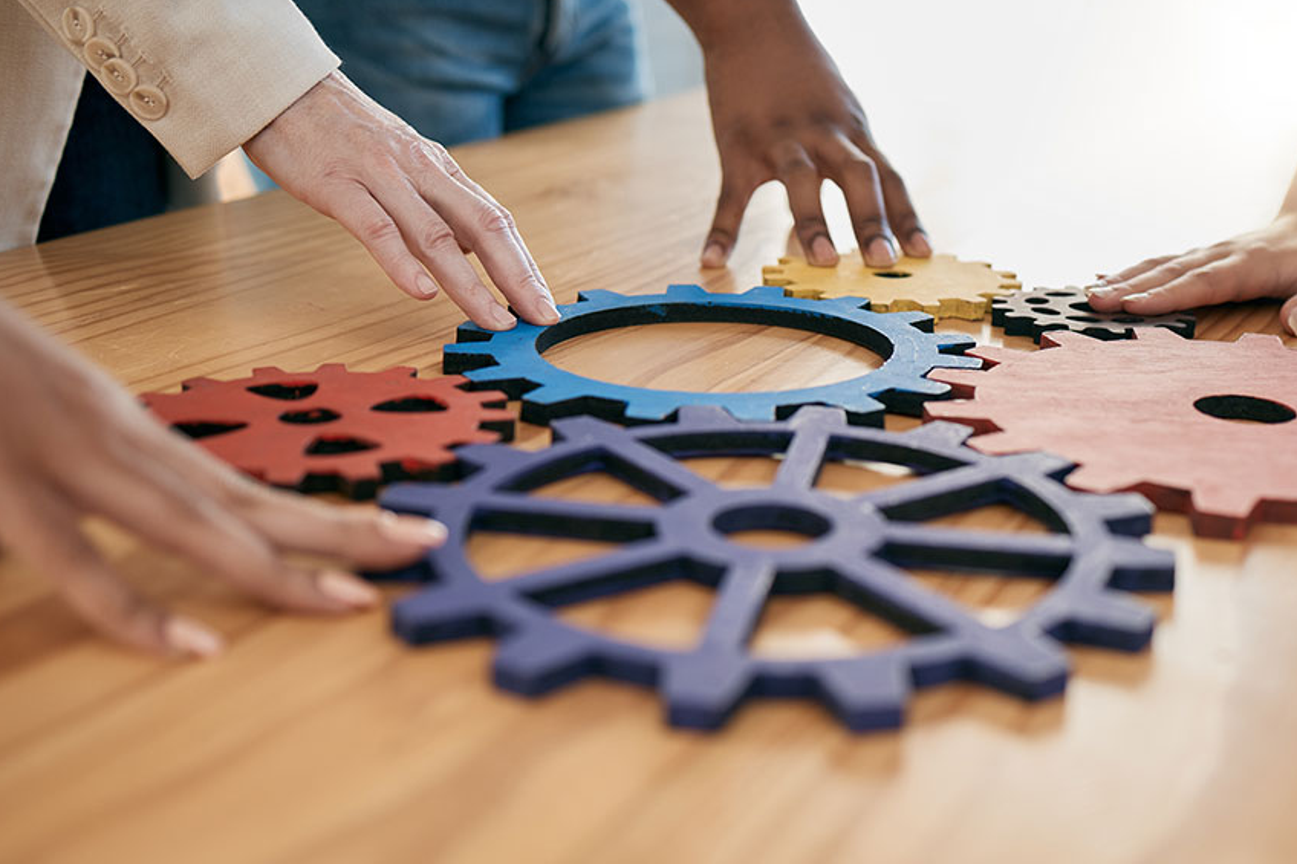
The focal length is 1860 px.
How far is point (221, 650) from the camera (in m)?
0.639
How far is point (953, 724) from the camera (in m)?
0.611
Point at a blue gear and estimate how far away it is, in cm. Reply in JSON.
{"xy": [759, 572], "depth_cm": 66.5}
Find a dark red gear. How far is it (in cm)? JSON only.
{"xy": [1250, 432], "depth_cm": 82.2}
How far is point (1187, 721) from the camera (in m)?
0.619
